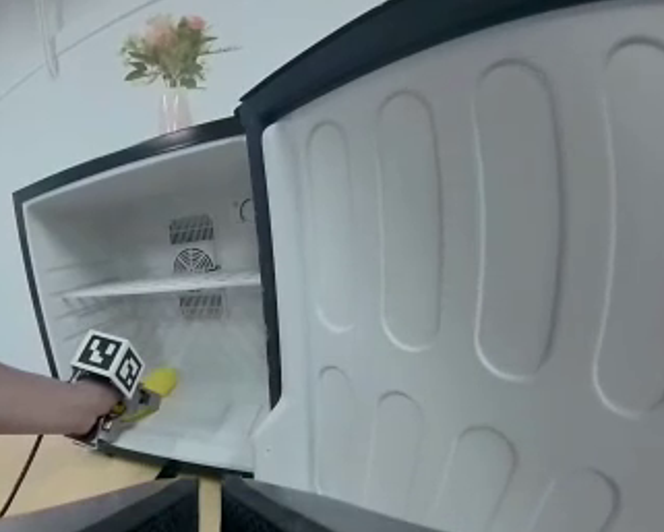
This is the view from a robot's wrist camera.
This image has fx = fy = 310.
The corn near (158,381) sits 0.496 meters from the camera.
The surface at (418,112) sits 0.171 meters from the camera.
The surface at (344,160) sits 0.210 meters from the camera.
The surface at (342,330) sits 0.233 meters from the camera.
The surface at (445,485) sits 0.180 meters from the camera.
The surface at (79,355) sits 0.320 meters from the camera.
